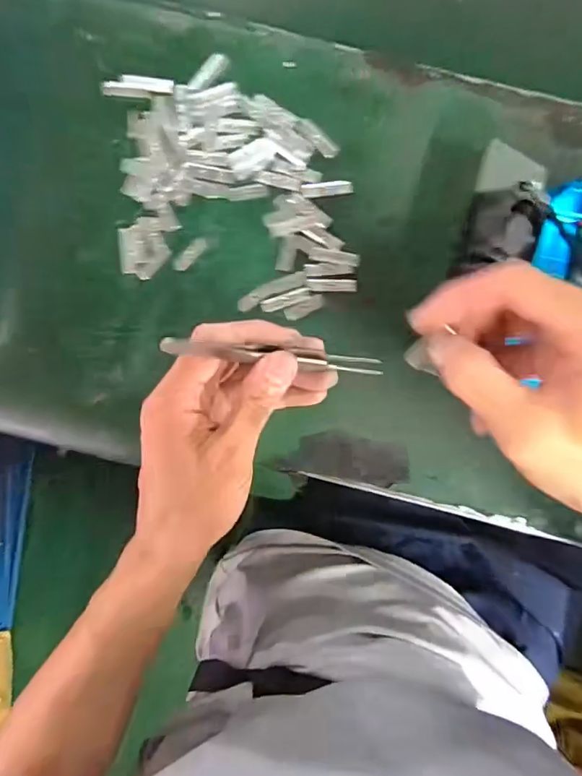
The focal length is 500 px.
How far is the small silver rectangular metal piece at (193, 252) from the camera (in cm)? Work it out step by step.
Endpoints: (206, 239), (175, 270)
Physical size: about 3.0 cm
Size in the image = sqrt((206 - 175)^2 + (270 - 239)^2) = 44 px
Distance from the camera = focal length * physical size / size in the image = 500 * 3.0 / 44 = 34.1 cm
